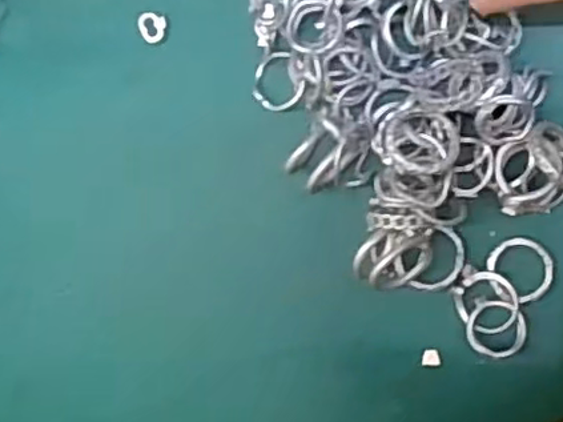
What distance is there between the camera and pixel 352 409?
11.48 inches

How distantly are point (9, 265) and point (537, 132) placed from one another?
19.9 cm

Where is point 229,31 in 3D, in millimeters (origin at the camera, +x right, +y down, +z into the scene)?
(-18, -66, 293)

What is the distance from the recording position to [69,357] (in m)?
0.316

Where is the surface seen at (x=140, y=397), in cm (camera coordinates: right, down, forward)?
(-5.0, 6.8, 31.3)

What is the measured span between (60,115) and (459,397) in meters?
0.178

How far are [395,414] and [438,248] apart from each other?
0.062 metres

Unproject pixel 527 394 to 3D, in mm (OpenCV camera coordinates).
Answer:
(88, 65, 277)

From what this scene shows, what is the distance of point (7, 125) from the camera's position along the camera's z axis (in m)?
0.315

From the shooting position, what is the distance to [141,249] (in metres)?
0.310

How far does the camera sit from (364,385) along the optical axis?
11.39 inches

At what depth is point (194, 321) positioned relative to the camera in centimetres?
30.8

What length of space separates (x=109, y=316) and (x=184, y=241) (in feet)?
0.129

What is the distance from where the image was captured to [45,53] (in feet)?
1.009

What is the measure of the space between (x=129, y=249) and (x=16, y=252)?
0.138ft

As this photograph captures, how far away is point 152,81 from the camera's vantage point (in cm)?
30.1

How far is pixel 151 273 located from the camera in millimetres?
310

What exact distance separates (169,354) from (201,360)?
1.2 centimetres
